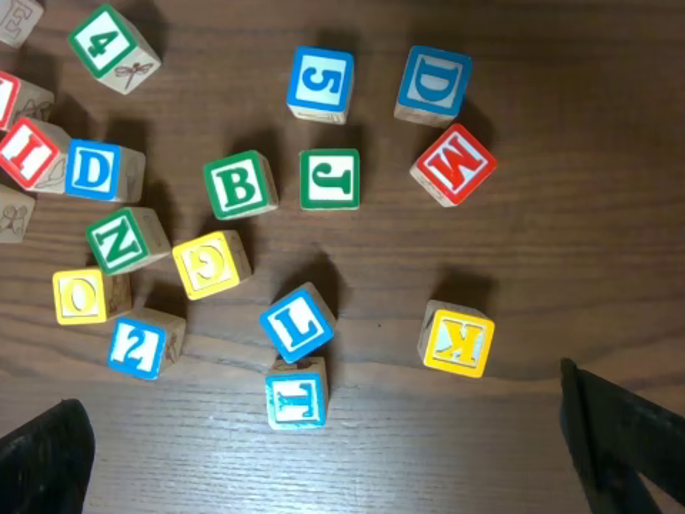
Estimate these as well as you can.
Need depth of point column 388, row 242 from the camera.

About 26.7 centimetres

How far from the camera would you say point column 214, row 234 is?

About 23.9 centimetres

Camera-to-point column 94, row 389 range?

About 27.9 centimetres

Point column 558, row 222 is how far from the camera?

About 26.3 centimetres

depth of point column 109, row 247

About 24.2 centimetres

